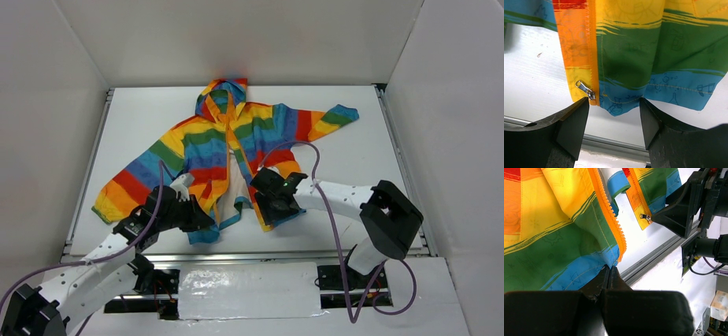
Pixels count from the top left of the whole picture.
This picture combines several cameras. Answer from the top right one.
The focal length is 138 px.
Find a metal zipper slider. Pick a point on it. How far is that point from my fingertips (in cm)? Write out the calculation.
Where the fingertips would meet: at (613, 100), depth ≈ 14.9 cm
Metal zipper slider: at (585, 89), depth ≈ 15.8 cm
Ahead = object depth − fingertip depth = 15.8 − 14.9 = 0.9 cm
Right of the fingertips ≈ -3.3 cm
Down from the fingertips ≈ -1.1 cm
Straight-line distance = √(ahead² + right² + down²) = √(0.9² + (-3.3)² + (-1.1)²) = 3.6 cm
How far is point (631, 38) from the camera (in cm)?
11.3
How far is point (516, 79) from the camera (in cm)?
15.9
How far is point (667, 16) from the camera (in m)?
0.11
